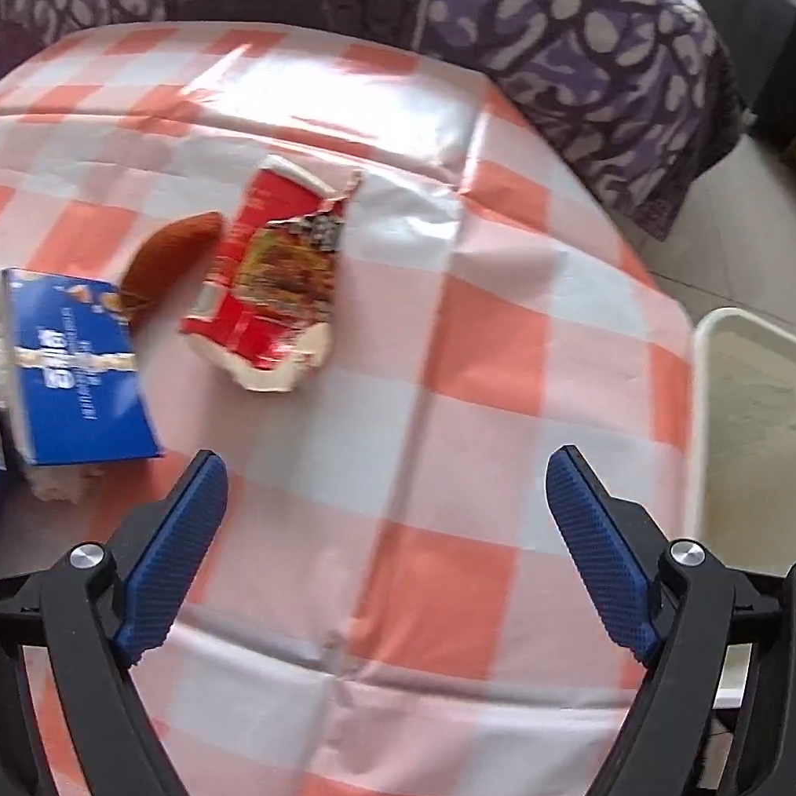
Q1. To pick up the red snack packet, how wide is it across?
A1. Maybe 4.9 centimetres.

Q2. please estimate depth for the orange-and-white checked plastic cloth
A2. I'd estimate 15.0 centimetres.

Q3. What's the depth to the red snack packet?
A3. Somewhere near 17.3 centimetres.

